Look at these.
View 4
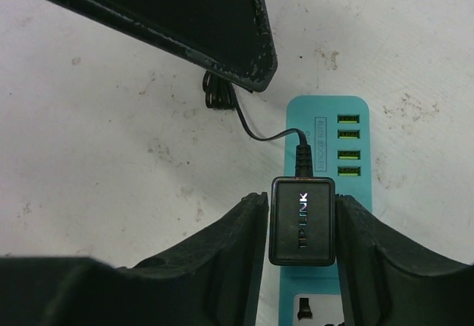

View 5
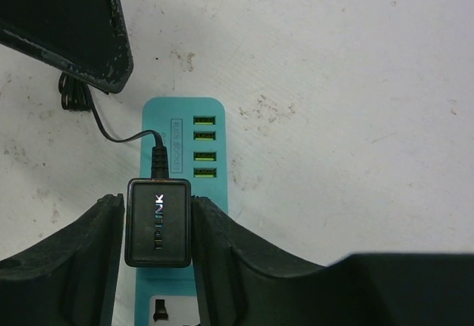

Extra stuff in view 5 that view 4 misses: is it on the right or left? right
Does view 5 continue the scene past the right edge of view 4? yes
